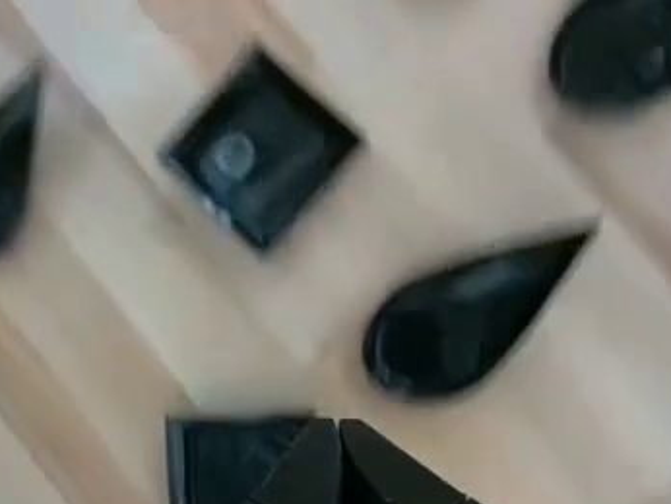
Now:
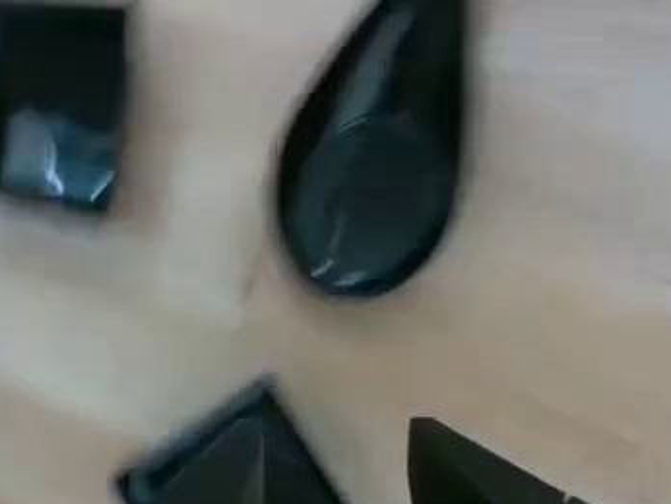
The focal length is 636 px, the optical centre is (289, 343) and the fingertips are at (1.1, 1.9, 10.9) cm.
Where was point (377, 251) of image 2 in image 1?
[419, 380]
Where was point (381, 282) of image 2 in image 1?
[413, 399]
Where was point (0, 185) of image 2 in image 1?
[197, 176]
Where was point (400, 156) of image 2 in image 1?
[467, 336]
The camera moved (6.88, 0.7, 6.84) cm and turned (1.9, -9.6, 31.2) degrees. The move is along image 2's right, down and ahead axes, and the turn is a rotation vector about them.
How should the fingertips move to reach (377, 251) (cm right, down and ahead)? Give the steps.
In image 1: (419, 380)
Lens distortion: small
With the camera's turn undone = (419, 380) rotated by (-1.9, 9.6, -31.2) degrees = (536, 297)
Parallax in x = 536 − 377 = 159 px
Pixels from centre = 536 − 289 = 247 px
Depth = (focal length × move right − pixels from centre × move ahead) / parallax = (636 × 6.88 − 247 × 6.84) / 159 = (4375.68 − 1689.48) / 159 = 2686.2 / 159 = 16.9 cm
Right of the camera = (x − centre x) × depth / focal length = (377 − 289) × 16.9 / 636 = 2.3 cm
Down from the camera = (y − centre y) × depth / focal length = (251 − 343) × 16.9 / 636 = -2.4 cm
From the fingertips = (right, down, depth) − fingertips = (2.3, -2.4, 16.9) − (1.1, 1.9, 10.9) = (1.2, -4.3, 6.0) cm
Between the fingers? no
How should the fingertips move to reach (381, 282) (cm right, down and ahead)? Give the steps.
In image 1: (413, 399)
Lens distortion: small
With the camera's turn undone = (413, 399) rotated by (-1.9, 9.6, -31.2) degrees = (541, 317)
Parallax in x = 541 − 381 = 160 px
Pixels from centre = 541 − 289 = 252 px
Depth = (focal length × move right − pixels from centre × move ahead) / parallax = (636 × 6.88 − 252 × 6.84) / 160 = (4375.68 − 1723.68) / 160 = 2652 / 160 = 16.6 cm
Right of the camera = (x − centre x) × depth / focal length = (381 − 289) × 16.6 / 636 = 2.4 cm
Down from the camera = (y − centre y) × depth / focal length = (282 − 343) × 16.6 / 636 = -1.6 cm
From the fingertips = (right, down, depth) − fingertips = (2.4, -1.6, 16.6) − (1.1, 1.9, 10.9) = (1.3, -3.5, 5.7) cm
Between the fingers? no
